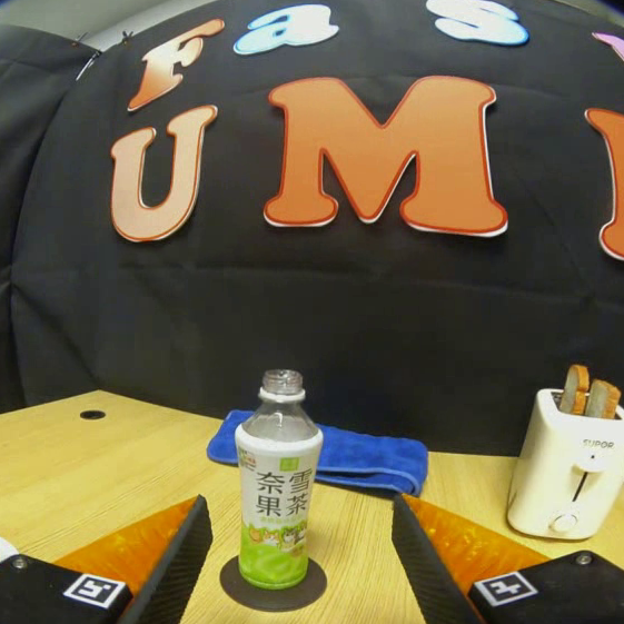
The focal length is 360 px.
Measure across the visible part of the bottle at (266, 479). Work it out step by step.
Real size ≈ 4.4 cm
Edge pixels: (241, 479), (314, 479)
Apparent size = 314 - 241 = 73 px
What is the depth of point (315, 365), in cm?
52.6
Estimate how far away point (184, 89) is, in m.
0.52
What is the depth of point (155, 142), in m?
0.56
